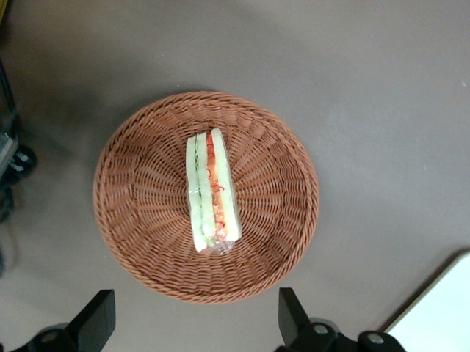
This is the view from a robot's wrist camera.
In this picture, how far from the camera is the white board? 47.5 cm
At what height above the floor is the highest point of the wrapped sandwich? 12.3 cm
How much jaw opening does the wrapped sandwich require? 5.4 cm
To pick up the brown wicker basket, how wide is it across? 28.7 cm
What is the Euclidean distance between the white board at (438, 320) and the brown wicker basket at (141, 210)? 51.7 cm
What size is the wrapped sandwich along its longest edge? 15.3 cm
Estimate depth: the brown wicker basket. 41.1 cm
